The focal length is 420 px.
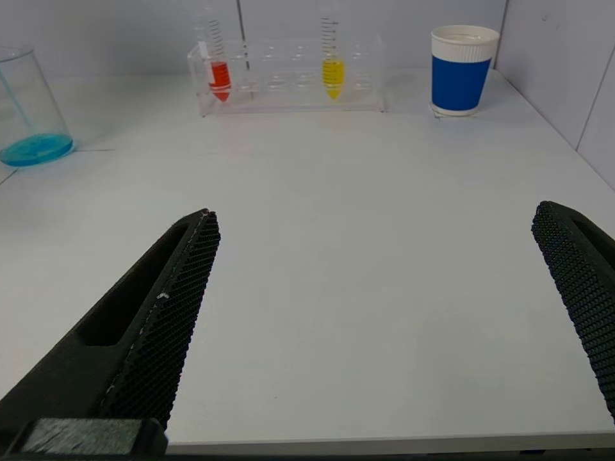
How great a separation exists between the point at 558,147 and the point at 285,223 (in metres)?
0.311

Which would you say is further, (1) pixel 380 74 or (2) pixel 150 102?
(2) pixel 150 102

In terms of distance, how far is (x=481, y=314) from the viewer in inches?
10.30

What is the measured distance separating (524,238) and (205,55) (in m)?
0.413

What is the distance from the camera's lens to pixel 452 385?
8.83 inches

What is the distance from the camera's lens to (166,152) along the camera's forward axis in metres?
0.473

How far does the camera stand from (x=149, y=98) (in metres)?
0.608

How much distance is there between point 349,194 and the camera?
0.383 metres

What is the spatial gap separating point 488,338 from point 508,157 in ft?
0.812

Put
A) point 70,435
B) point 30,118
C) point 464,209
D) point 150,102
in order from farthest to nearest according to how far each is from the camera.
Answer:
1. point 150,102
2. point 30,118
3. point 464,209
4. point 70,435

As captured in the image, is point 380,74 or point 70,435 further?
point 380,74

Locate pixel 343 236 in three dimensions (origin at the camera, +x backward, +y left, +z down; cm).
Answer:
(-33.6, -2.9, 0.5)

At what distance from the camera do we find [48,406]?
0.068m

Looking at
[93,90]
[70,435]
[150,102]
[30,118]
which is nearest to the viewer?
[70,435]

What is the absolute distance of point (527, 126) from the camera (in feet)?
1.563

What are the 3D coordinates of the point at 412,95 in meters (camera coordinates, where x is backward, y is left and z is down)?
(-0.567, -0.145, -0.186)

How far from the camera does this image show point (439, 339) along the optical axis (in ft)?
0.820

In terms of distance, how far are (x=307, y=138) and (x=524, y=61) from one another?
329mm

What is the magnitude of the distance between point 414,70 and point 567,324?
50.7cm

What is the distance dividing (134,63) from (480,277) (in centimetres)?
64.0

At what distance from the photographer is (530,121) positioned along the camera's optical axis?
0.485 metres

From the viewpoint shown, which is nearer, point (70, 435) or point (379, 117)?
point (70, 435)

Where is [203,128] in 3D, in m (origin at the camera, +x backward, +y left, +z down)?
(-0.518, 0.124, -0.123)
